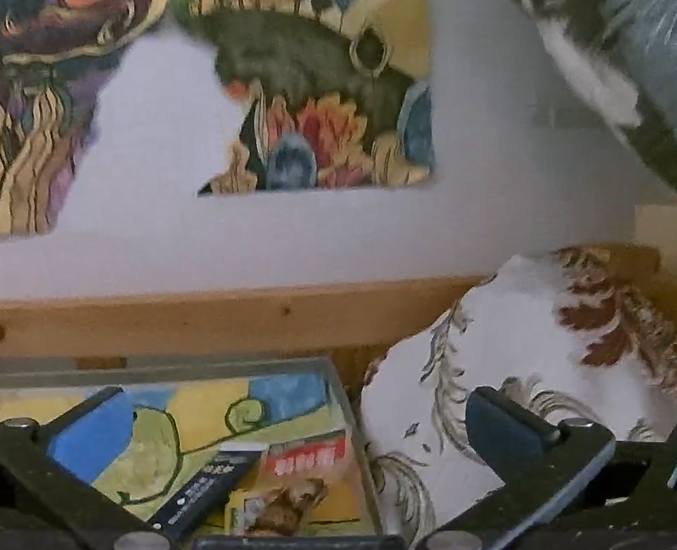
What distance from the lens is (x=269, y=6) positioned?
491mm

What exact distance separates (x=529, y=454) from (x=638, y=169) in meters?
0.596

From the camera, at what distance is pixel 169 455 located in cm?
38.9

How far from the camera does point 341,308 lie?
18.67 inches

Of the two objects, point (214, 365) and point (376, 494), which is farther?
point (214, 365)

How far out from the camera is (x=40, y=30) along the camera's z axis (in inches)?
18.20

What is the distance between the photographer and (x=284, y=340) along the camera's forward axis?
472 millimetres

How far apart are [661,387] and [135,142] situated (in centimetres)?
49.7

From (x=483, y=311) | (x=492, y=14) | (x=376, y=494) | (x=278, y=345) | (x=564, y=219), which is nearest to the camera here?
(x=376, y=494)

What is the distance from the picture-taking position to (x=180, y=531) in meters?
0.294

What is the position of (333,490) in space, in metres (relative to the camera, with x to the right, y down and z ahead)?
(-0.002, 0.138, 0.322)

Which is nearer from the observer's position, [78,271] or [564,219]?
[78,271]

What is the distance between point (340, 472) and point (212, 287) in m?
0.257

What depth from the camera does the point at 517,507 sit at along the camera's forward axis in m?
0.066

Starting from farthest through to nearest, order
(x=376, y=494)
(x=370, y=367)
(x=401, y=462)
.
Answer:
(x=370, y=367) > (x=401, y=462) > (x=376, y=494)

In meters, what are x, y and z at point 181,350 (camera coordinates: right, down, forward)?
(-0.141, 0.068, 0.463)

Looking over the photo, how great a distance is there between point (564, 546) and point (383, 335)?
1.397 feet

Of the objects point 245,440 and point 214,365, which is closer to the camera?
point 245,440

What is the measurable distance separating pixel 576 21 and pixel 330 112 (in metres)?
0.259

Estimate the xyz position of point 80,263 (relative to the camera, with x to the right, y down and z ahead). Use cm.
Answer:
(-26.4, -1.1, 50.4)

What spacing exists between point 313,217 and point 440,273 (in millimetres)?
144

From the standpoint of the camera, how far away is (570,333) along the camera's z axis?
1.032 ft

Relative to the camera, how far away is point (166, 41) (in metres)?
0.484
